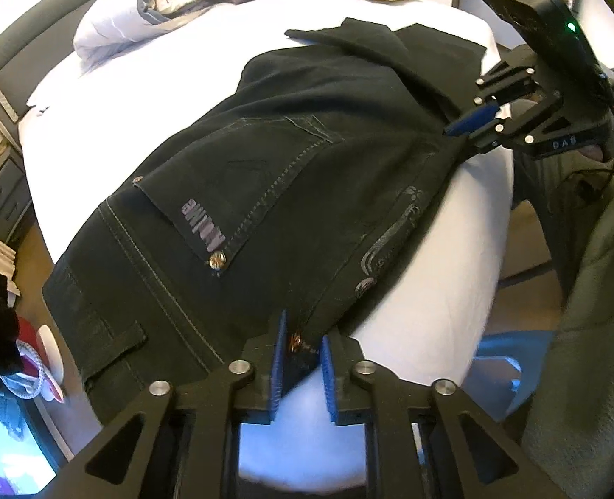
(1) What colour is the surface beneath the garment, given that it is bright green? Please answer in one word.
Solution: White.
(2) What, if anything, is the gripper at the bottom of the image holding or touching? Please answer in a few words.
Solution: The edge of a dark garment.
(3) What's the range from the camera to the pants at (309,180)? Tell me briefly.
Solution: Approximately 0.136 metres.
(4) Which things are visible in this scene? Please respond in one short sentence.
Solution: A dark garment lies on a white surface, with robotic grippers, a bundle of pale fabric and some blue objects also in view.
(5) Report the depth value at the spot at pixel (356,211). Tell me briefly.
Solution: 0.137 metres, roughly.
